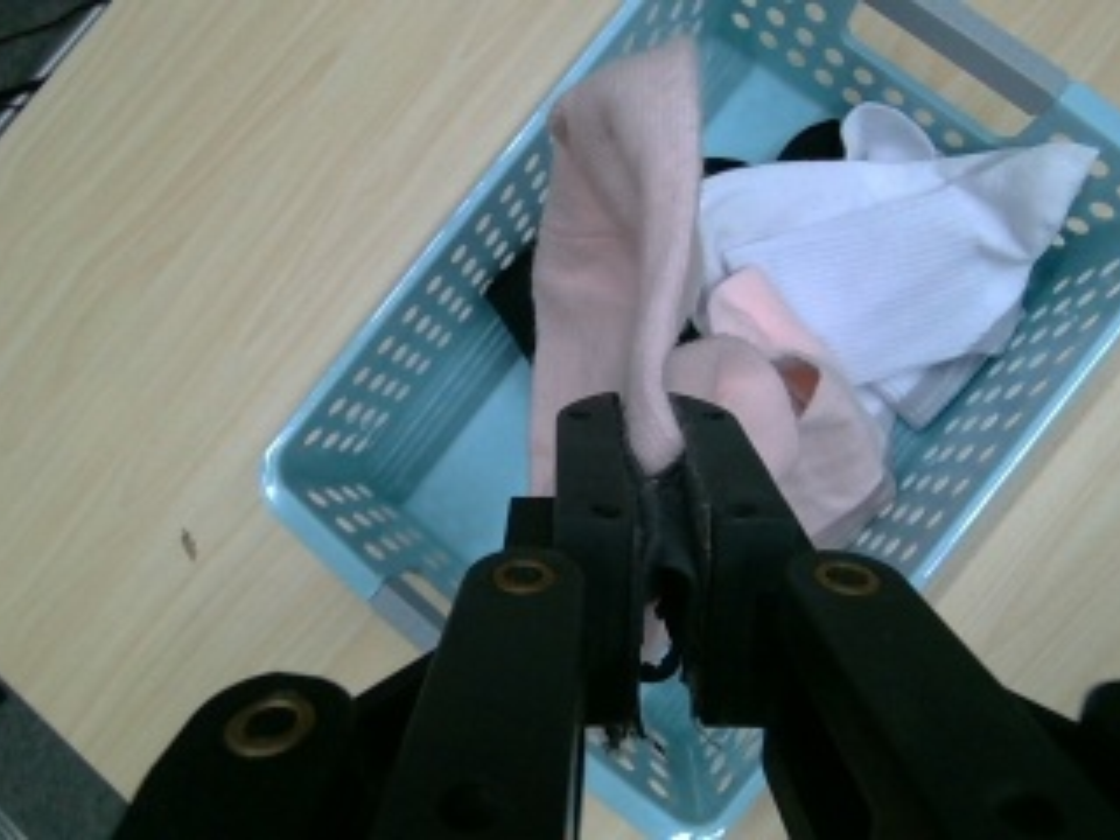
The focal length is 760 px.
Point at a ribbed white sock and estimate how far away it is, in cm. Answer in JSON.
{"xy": [897, 246], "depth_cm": 30.7}
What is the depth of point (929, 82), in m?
0.353
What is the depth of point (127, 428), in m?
0.371
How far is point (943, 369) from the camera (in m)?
0.326
